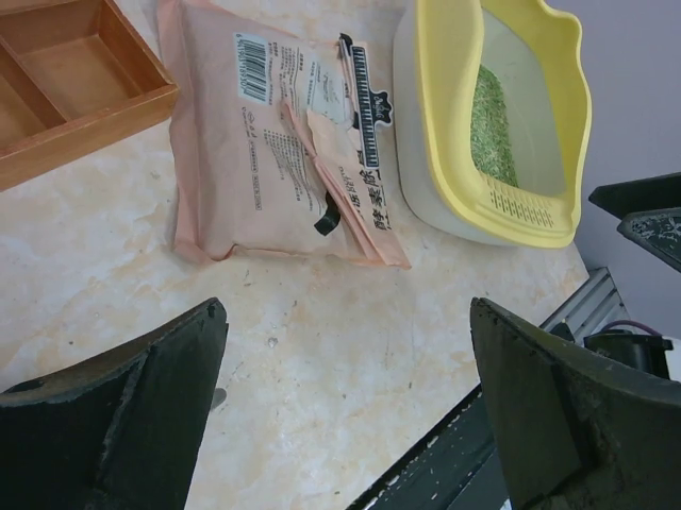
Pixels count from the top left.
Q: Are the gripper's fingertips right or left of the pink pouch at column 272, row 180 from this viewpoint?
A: Right
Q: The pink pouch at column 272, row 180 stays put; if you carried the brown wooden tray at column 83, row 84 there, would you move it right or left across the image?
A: Right
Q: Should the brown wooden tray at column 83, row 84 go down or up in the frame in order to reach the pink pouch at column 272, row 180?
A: Down
